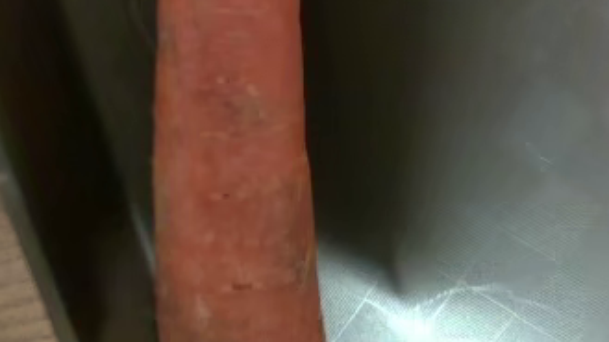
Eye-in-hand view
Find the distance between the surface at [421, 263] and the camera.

The camera is 11.1 centimeters from the surface at [421, 263].

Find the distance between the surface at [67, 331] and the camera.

The camera is 11.5 centimeters from the surface at [67, 331].

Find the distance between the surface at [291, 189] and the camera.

The camera is 8.8 centimeters from the surface at [291, 189].

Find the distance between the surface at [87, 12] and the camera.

The camera is 10.0 centimeters from the surface at [87, 12].

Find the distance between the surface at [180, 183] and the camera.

The camera is 8.6 centimeters from the surface at [180, 183].

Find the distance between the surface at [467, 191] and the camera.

The camera is 10.7 centimeters from the surface at [467, 191].

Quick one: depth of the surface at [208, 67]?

That's 8.3 centimeters.

